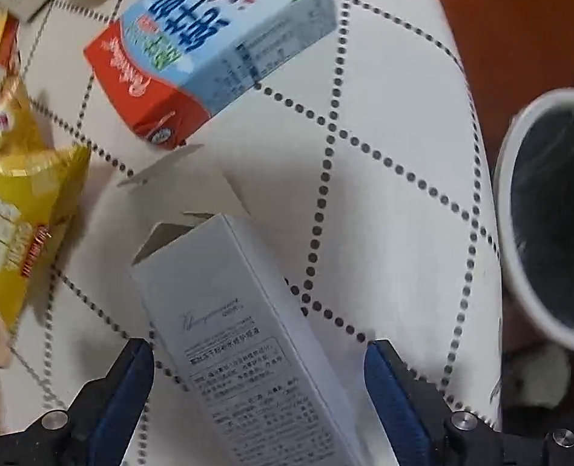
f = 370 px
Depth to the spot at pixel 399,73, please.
133mm
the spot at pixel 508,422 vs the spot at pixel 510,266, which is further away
The spot at pixel 508,422
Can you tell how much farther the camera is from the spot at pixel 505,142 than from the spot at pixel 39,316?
136mm
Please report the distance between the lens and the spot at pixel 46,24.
163mm
